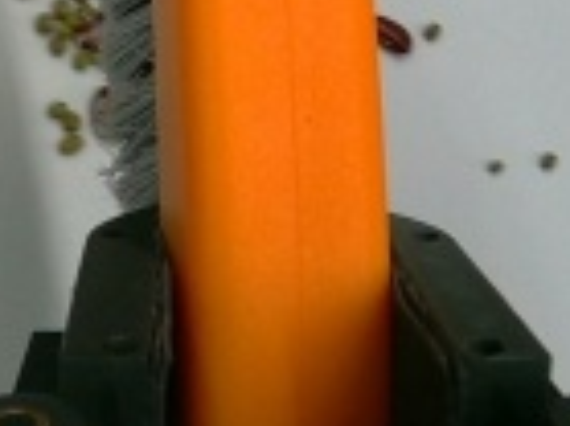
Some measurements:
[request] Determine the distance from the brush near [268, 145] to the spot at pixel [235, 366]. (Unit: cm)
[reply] 2.1 centimeters
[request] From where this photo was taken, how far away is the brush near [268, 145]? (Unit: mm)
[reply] 82 millimeters
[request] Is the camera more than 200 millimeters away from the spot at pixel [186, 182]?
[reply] No
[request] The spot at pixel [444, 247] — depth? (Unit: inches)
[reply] 3.7 inches
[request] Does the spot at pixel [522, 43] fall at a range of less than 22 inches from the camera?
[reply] Yes
